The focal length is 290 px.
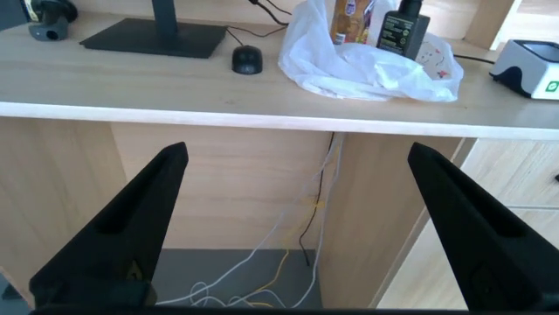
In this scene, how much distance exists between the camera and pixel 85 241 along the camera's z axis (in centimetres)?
7.4

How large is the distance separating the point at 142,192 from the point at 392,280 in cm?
62.1

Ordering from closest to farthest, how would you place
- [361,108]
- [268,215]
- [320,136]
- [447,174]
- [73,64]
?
[447,174] < [361,108] < [73,64] < [320,136] < [268,215]

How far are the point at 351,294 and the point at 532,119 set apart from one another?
604mm

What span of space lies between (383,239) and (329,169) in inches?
13.90

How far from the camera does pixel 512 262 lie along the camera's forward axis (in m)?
0.070

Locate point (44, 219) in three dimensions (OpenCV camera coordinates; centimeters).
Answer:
(-52.9, 12.5, 64.4)

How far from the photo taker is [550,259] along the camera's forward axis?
0.070 meters

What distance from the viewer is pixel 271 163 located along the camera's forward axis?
0.934 m

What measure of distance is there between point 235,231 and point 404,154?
0.805m

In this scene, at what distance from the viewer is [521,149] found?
407mm

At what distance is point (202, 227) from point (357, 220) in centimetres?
64.9

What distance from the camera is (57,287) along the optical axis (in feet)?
0.205

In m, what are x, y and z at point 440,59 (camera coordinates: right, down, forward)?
(0.260, -0.165, 0.447)

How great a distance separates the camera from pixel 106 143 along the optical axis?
821mm

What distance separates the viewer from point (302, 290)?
1.087 m

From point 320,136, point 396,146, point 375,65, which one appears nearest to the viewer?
point 375,65

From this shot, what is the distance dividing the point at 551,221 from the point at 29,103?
2.813 feet

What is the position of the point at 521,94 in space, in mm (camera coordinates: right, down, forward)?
(399, -114, 457)

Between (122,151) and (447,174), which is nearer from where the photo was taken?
(447,174)

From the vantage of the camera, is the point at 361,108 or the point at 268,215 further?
the point at 268,215

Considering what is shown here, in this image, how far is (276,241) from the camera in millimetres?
1212

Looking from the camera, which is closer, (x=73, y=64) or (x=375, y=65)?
(x=375, y=65)
